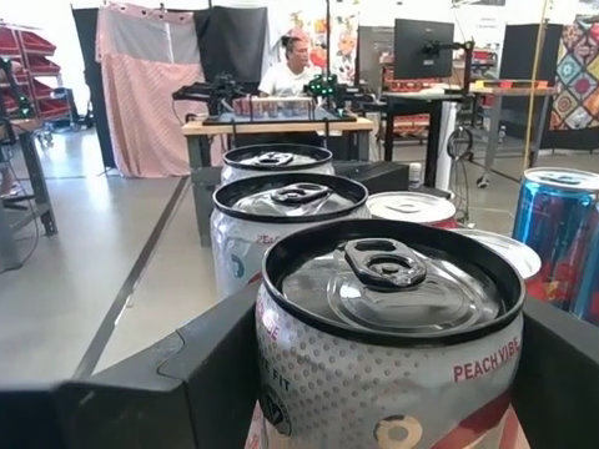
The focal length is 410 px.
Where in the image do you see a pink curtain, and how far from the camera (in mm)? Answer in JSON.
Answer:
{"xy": [144, 86], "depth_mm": 4117}

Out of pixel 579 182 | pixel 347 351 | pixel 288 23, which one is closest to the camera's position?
pixel 347 351

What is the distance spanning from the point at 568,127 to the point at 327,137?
4.016 m

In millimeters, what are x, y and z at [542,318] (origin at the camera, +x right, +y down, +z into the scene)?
(49, 19, 76)

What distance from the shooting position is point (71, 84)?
547.6 cm

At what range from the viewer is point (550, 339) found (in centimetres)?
7.0

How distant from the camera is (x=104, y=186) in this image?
429.7cm

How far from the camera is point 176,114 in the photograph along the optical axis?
13.862 ft

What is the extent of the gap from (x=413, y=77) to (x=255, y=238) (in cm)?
318.2

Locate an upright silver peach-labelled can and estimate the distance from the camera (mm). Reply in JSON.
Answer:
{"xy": [391, 337], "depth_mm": 56}

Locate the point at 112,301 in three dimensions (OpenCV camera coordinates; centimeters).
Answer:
(-98.6, 41.0, 225.7)

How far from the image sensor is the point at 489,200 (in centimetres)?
356.3

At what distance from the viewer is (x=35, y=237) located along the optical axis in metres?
3.109

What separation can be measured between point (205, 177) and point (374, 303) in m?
2.827

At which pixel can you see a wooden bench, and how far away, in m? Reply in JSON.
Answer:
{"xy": [276, 127], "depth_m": 2.607}

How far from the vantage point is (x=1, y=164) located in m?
2.742

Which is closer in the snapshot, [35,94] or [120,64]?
[120,64]

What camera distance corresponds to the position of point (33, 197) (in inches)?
123.03

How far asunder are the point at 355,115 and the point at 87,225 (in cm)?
223.8

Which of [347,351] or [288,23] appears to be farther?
[288,23]
